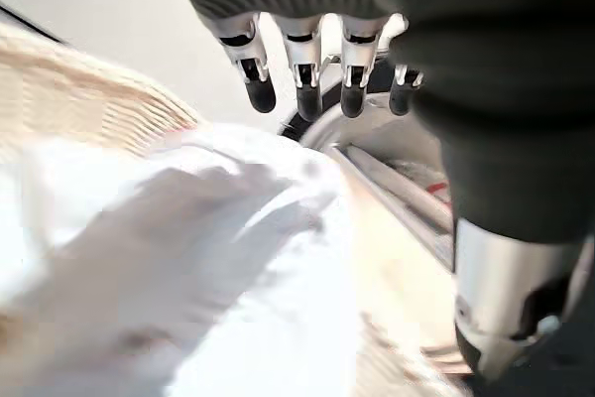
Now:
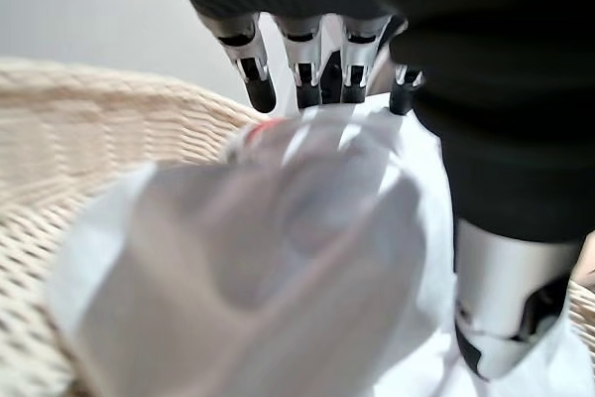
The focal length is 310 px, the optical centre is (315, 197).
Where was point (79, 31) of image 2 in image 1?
[119, 30]
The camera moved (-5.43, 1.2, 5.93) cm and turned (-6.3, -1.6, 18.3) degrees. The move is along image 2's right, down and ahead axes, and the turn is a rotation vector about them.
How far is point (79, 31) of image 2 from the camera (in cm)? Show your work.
Same point in image 1: (119, 30)
Lens distortion: small
Without the rotation = (119, 30) rotated by (6.3, 1.6, -18.3) degrees = (71, 61)
Parallax in y = 61 − 31 = 30 px
Pixels from centre = 61 − 197 = -136 px
Depth = (focal length × move down − pixels from centre × move ahead) / parallax = (310 × 1.2 − (-136) × 5.93) / 30 = (372 − (-806.48)) / 30 = 1178.48 / 30 = 39.3 cm
